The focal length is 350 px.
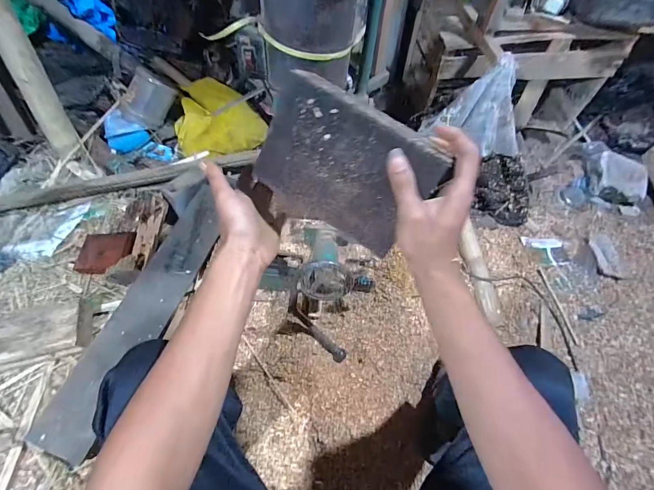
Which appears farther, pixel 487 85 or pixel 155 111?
pixel 155 111

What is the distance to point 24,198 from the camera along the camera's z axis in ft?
3.50

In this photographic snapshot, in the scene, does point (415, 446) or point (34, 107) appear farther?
point (34, 107)

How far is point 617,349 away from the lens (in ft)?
3.10

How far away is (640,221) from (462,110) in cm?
82.2

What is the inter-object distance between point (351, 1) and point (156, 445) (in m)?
0.51

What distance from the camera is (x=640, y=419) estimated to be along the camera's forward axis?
837 millimetres

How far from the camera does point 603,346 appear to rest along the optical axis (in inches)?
37.31

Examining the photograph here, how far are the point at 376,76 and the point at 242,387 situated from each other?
1.10m

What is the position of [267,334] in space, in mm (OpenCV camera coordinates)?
(-149, 228, 885)

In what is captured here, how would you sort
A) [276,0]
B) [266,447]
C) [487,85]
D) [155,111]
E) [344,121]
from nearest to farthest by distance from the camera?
[344,121] < [276,0] < [266,447] < [487,85] < [155,111]

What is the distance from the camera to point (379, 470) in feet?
2.50

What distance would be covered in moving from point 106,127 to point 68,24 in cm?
32.1

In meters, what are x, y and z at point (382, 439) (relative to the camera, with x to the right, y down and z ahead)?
(0.126, 0.440, 0.795)

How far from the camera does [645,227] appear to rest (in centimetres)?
125.4

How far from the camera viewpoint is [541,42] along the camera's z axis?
1081mm

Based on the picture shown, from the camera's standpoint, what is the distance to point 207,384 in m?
0.32

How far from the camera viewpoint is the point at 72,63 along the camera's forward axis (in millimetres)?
1261

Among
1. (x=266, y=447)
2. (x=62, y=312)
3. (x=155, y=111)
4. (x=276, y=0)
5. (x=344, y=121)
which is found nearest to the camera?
(x=344, y=121)

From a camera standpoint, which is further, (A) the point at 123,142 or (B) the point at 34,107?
(A) the point at 123,142

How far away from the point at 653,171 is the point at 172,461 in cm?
172.7

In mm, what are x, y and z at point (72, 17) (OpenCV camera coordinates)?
(-834, -750, 1144)

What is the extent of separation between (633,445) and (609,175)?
918 mm
